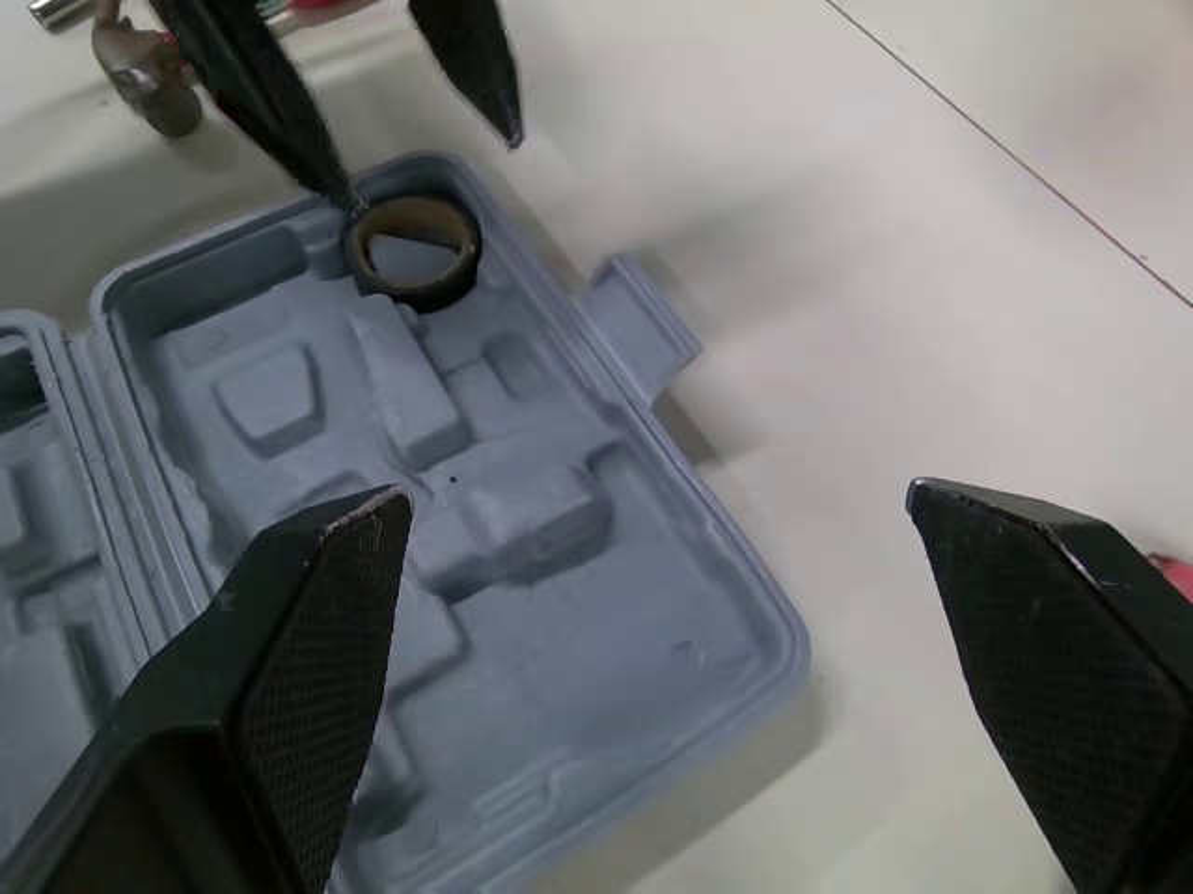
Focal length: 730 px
What are the coordinates, in inches, of the black tape roll in a camera-centered frame with axes x right, y down, z forward?
(-2.3, -2.9, 9.3)
